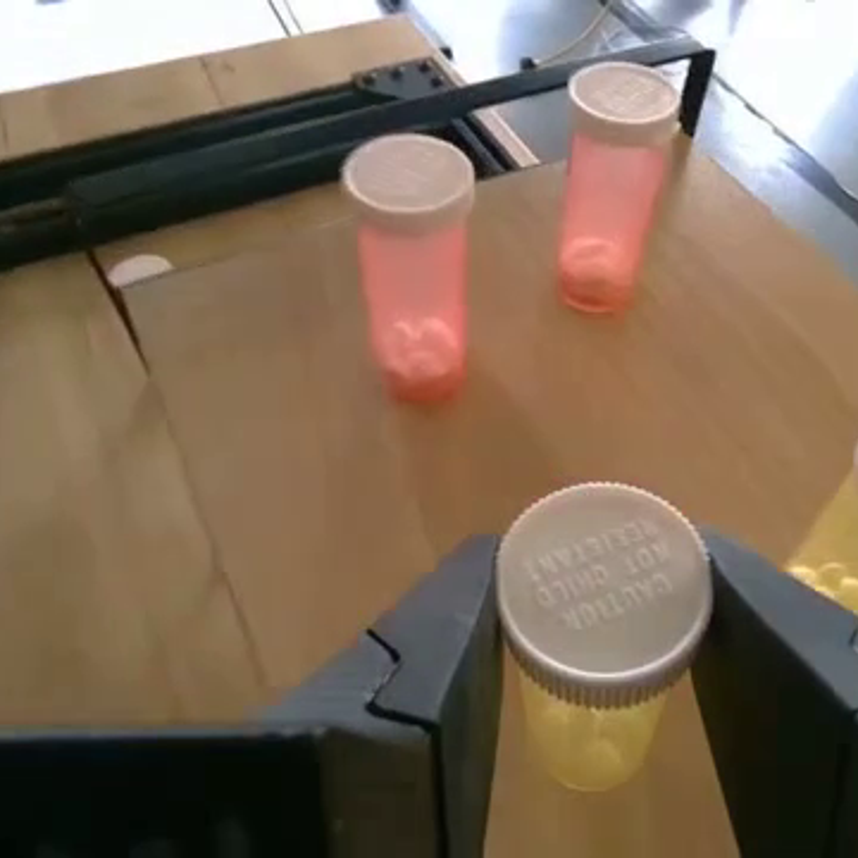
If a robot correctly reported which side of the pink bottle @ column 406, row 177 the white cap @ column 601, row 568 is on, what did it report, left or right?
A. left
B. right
B. right
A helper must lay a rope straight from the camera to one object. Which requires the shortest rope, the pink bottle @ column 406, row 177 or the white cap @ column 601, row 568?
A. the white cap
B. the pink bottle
A. the white cap
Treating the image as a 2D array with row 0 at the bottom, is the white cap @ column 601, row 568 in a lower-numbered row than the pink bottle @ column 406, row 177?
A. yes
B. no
A. yes
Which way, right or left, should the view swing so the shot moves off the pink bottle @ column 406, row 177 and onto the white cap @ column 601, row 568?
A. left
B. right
B. right
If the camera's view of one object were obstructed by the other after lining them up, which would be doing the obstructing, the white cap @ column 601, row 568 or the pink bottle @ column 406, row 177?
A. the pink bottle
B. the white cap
B. the white cap
